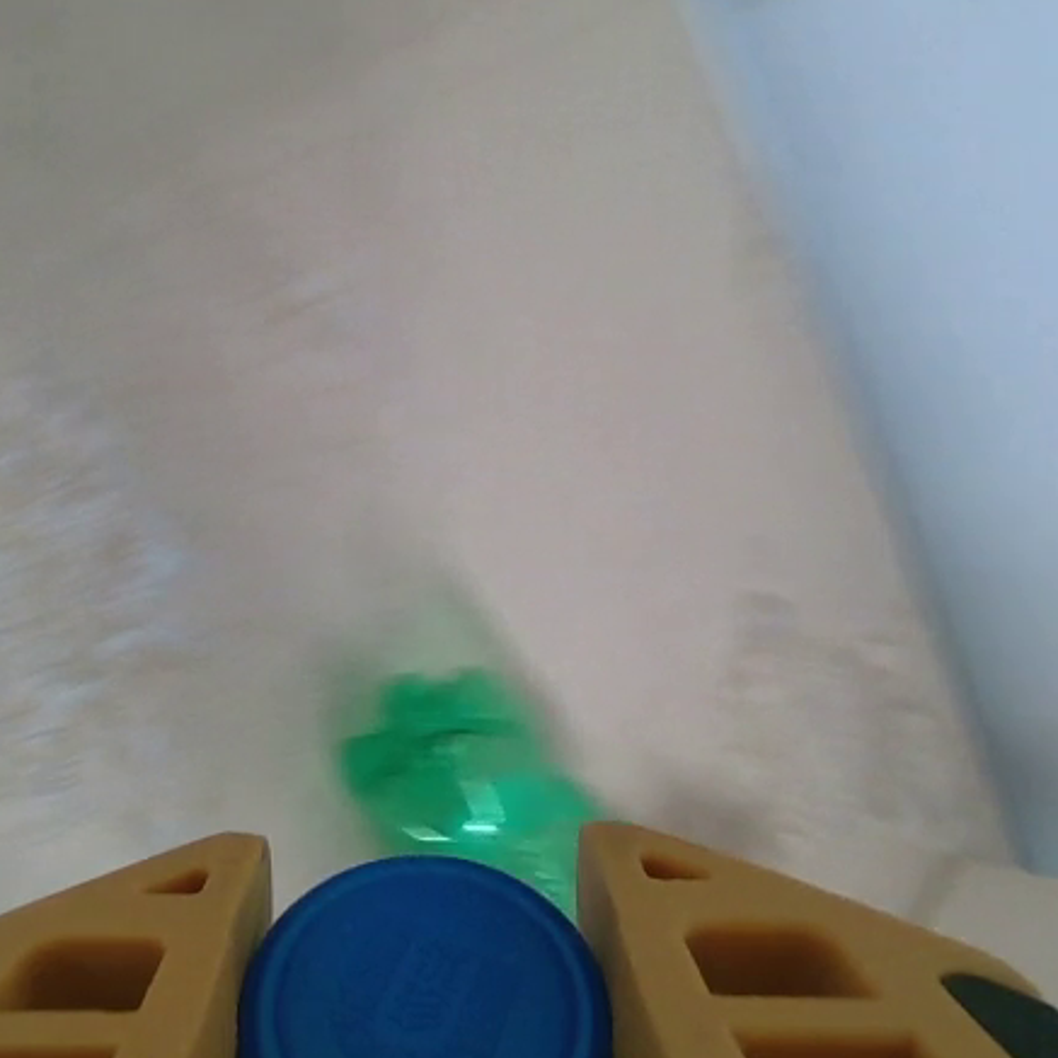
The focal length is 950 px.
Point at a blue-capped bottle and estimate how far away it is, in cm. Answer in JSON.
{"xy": [424, 1010], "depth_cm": 7.6}
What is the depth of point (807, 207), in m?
0.57
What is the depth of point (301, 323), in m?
0.29
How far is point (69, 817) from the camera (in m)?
0.25
